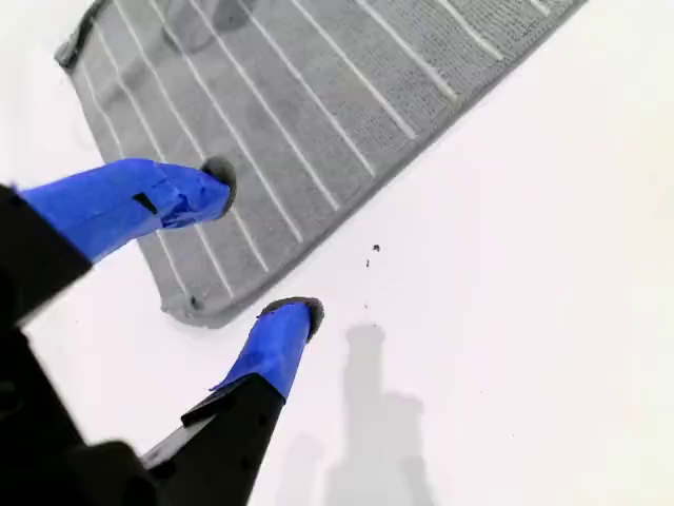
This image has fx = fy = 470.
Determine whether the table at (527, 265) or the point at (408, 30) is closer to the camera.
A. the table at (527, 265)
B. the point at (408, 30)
A
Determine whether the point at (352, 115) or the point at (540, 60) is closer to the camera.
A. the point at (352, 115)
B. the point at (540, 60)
B
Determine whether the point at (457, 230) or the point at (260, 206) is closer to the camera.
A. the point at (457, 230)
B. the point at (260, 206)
A
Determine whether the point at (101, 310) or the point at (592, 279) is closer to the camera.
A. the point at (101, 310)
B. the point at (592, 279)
B
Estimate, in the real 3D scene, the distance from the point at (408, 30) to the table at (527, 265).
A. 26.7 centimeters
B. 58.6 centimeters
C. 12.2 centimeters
C
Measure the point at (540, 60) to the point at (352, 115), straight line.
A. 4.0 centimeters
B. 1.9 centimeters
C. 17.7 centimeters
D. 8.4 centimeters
D
